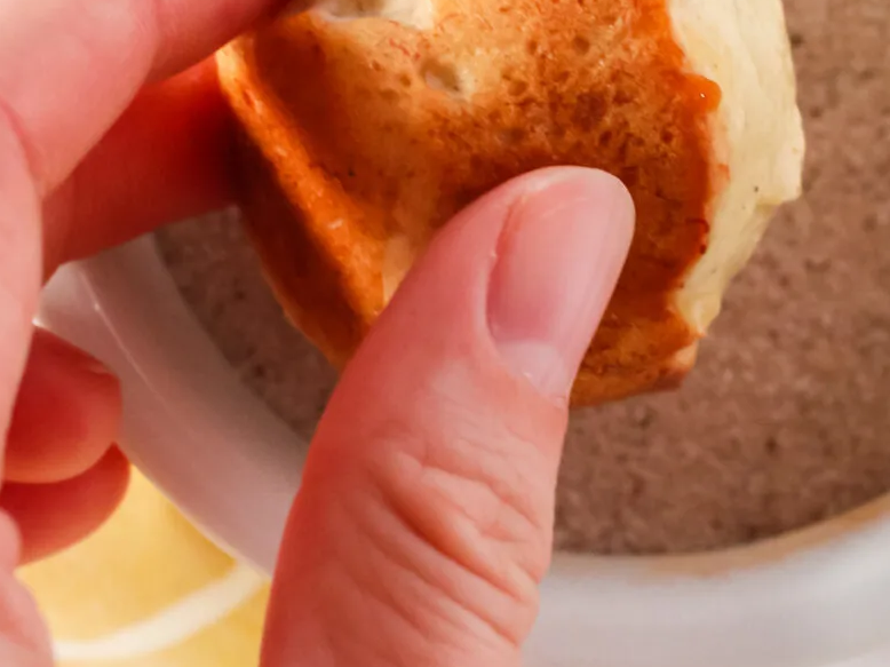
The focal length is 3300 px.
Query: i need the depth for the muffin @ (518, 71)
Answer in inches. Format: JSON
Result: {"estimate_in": 10.1}
